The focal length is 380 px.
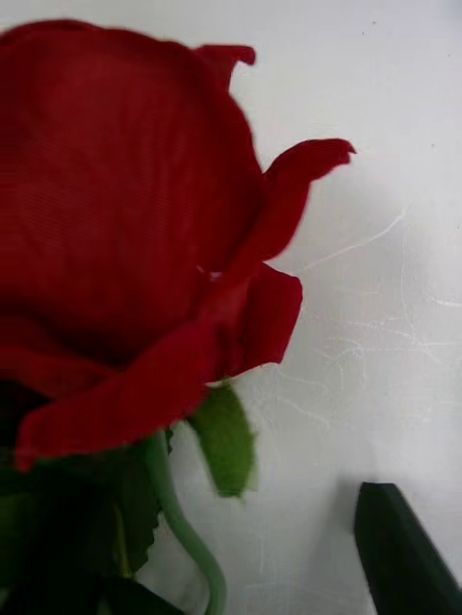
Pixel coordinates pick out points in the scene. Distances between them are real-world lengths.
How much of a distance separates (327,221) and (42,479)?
10.5 centimetres

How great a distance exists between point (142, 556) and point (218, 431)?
1.62 inches

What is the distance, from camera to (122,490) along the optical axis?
10.3 cm

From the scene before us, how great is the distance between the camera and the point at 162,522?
0.345ft

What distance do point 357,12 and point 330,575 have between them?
0.162 metres

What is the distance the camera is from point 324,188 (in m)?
0.109

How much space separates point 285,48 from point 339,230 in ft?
0.191

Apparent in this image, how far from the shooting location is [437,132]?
4.25 inches

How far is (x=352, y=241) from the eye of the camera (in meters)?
0.107

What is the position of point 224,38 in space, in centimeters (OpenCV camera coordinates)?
(0.0, -8.3, 11.5)

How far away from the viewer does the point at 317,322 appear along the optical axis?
0.107 meters

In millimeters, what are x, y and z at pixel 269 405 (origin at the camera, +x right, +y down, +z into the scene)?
(12, 27, 106)

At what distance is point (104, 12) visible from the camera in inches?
4.61

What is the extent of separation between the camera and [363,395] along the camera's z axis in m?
0.104

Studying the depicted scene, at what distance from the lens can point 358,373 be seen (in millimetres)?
105

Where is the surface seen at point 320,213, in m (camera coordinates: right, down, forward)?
(0.027, -0.027, 0.108)

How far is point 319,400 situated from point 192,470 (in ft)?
0.134
